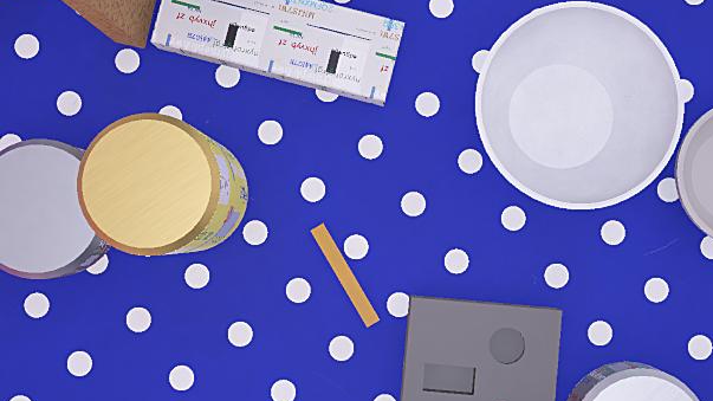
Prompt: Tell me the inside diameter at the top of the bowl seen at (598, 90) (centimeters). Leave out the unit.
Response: 11.6

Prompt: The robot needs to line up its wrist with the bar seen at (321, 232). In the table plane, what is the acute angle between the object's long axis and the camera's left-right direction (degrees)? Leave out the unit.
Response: 60

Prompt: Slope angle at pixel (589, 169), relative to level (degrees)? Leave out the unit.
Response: 51

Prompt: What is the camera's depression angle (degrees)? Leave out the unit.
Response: 88

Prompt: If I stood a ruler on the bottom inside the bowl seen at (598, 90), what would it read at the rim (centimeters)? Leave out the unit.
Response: 4.7

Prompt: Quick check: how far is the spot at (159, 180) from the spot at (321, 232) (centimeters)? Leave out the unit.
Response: 13.5

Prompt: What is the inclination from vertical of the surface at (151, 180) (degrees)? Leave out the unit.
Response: 90

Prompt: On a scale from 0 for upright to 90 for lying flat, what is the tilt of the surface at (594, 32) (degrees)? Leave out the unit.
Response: 28

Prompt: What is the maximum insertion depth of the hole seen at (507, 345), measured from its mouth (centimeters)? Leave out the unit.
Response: 0.4

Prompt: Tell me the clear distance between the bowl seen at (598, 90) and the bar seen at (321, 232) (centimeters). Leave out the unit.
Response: 11.4

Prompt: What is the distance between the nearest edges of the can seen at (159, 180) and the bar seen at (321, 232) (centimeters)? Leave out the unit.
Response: 4.3

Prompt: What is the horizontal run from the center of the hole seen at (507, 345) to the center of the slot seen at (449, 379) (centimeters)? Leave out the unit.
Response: 4.2

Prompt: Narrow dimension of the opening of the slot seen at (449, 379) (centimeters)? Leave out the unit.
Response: 1.7

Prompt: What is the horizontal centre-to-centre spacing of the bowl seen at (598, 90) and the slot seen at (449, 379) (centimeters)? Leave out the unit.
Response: 18.2

